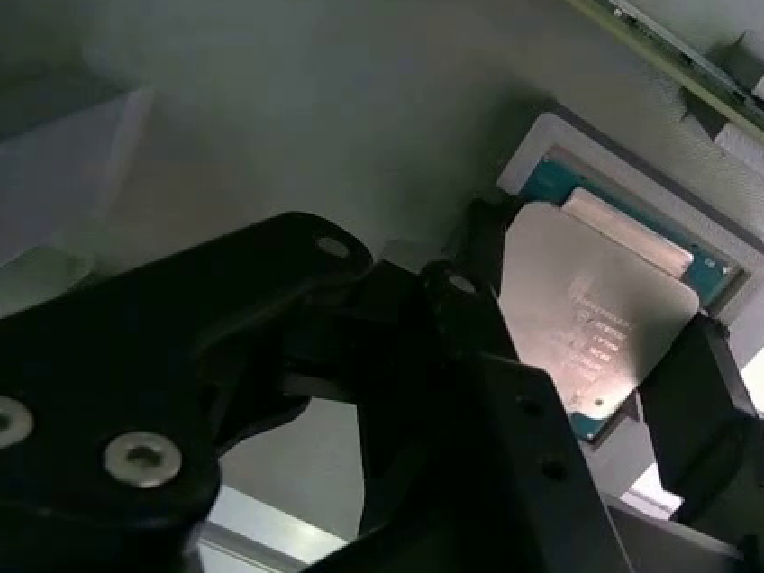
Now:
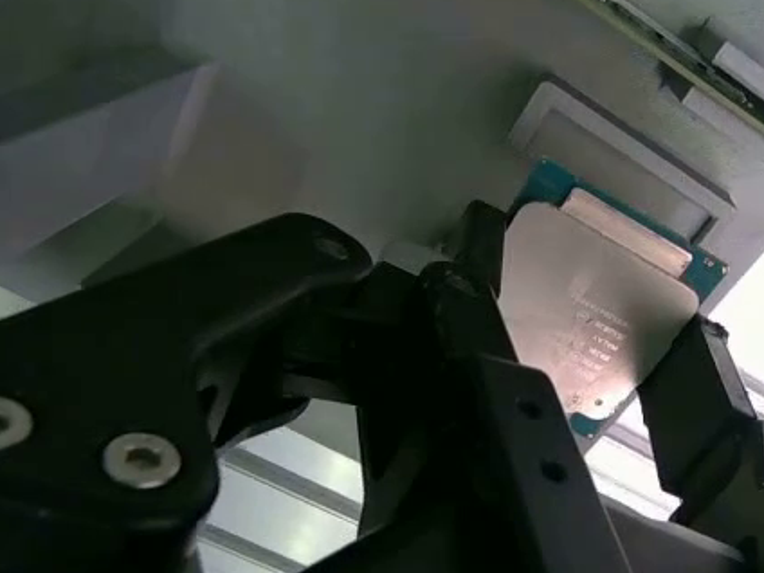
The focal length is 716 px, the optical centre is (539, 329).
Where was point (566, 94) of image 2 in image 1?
[571, 126]
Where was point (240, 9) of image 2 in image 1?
[178, 24]
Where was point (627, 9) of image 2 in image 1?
[647, 25]
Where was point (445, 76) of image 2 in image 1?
[426, 103]
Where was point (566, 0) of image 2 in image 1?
[571, 13]
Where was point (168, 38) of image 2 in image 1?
[93, 58]
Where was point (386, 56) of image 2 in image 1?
[354, 80]
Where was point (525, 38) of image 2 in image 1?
[521, 59]
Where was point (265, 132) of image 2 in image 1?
[213, 168]
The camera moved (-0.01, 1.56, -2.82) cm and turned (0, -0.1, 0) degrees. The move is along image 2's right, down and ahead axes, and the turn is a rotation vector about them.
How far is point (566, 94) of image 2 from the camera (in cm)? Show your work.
Match in image 1: (571, 126)
Lens distortion: small
Corrected for the turn = (571, 126) rotated by (0, 0.1, 0) degrees = (572, 126)
Parallax in y = 126 - 94 = 32 px
Pixels from centre = 126 - 329 = -203 px
Depth = (focal length · move down - pixels from centre · move ahead) / parallax = (716 · 1.56 - (-203) · (-2.82)) / 32 = (1116.96 - 572.46) / 32 = 544.5 / 32 = 17.0 cm
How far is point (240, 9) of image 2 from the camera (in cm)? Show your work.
Match in image 1: (178, 24)
Lens distortion: small
Corrected for the turn = (178, 24) rotated by (0, 0.1, 0) degrees = (180, 24)
Parallax in x = 180 - 240 = -60 px
Pixels from centre = 180 - 539 = -359 px
Depth = (focal length · move right - pixels from centre · move ahead) / parallax = (716 · (-0.01) - (-359) · (-2.82)) / (-60) = (-7.16 - 1012.38) / (-60) = -1019.54 / (-60) = 17.0 cm
